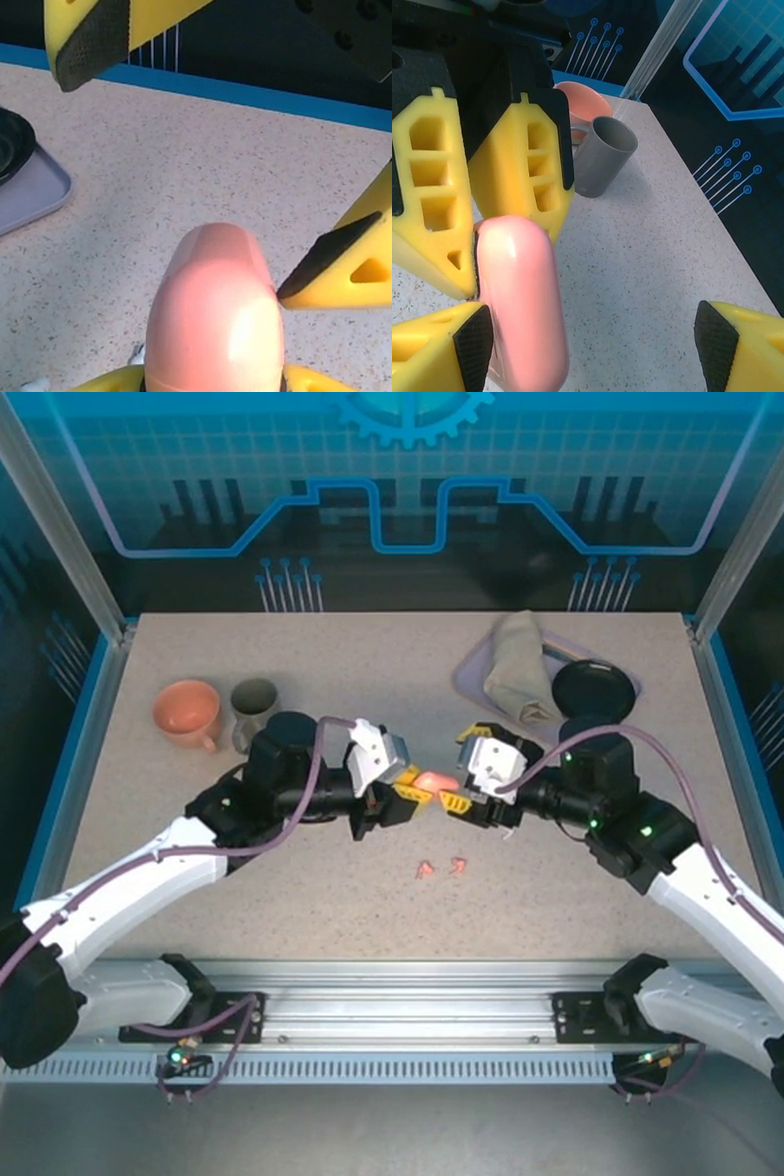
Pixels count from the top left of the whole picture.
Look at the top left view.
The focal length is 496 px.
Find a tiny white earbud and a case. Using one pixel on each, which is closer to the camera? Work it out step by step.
Tiny white earbud: at (32, 391), depth ~ 34.3 cm
Case: at (213, 358), depth ~ 6.6 cm
Comparison: 6.6 < 34.3
Closer: case
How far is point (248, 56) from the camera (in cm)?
67.7
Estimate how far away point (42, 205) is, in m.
0.490
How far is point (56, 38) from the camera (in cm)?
8.9
